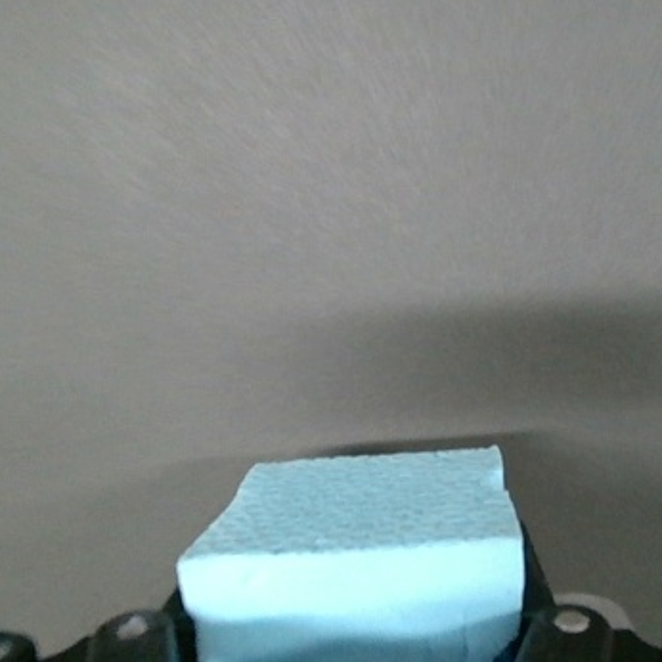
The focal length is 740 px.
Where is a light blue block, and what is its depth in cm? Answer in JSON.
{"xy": [353, 588], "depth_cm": 11.7}
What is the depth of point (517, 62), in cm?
19.2
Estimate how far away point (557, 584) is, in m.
0.207
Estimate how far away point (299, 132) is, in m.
0.196
